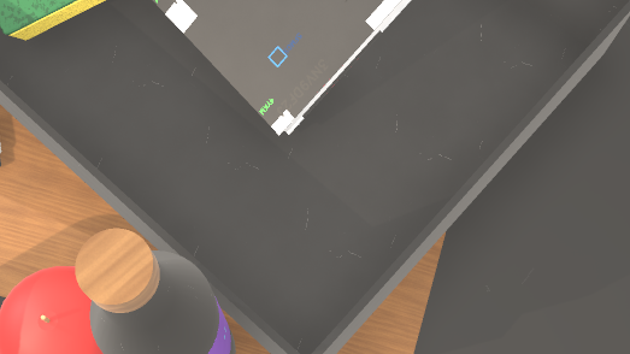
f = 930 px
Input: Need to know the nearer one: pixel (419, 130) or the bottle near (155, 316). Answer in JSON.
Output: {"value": "bottle near (155, 316)"}
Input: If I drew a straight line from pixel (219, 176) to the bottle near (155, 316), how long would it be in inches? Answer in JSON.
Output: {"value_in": 8.9}
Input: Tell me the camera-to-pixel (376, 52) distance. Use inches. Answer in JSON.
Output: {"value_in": 25.0}
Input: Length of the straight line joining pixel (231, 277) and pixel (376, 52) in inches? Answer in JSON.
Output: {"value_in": 7.2}
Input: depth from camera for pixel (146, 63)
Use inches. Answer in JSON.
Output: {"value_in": 24.8}
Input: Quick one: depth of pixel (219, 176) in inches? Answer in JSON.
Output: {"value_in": 23.8}
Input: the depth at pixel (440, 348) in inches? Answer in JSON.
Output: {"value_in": 22.6}
